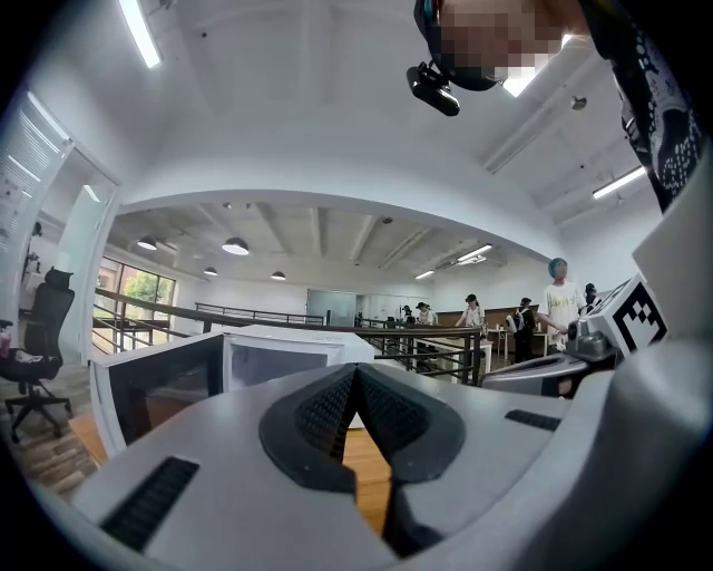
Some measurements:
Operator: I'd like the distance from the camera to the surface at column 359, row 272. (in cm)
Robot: It's roughly 512.5 cm from the lens.
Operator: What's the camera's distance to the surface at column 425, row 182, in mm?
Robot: 1646 mm from the camera.
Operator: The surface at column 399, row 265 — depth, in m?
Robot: I'd say 5.135 m.
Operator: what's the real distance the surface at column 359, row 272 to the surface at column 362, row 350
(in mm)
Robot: approx 4735 mm
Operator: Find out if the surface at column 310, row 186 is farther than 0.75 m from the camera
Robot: Yes
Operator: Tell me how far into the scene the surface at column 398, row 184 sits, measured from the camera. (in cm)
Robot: Somewhere near 156.4 cm.
